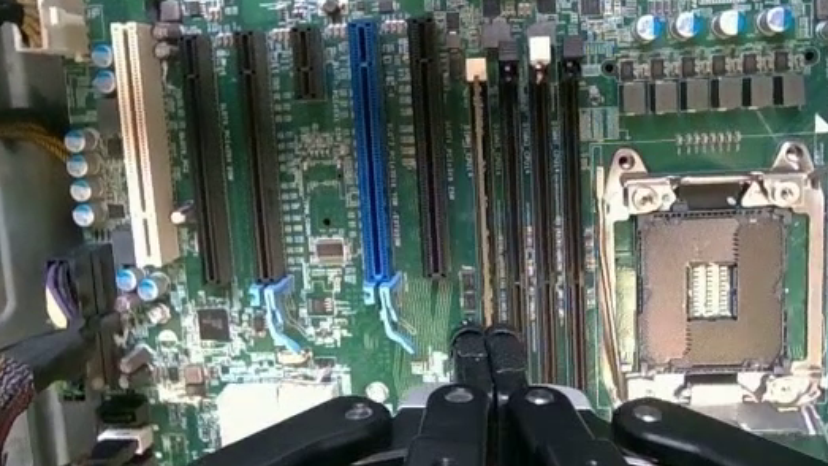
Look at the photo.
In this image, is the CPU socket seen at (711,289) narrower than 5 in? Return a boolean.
True
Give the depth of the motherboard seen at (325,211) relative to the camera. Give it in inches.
I'd say 9.0 in.
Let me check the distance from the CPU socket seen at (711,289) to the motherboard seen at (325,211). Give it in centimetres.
Roughly 14.0 cm.
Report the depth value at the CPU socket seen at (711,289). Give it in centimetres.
It's about 21.8 cm away.
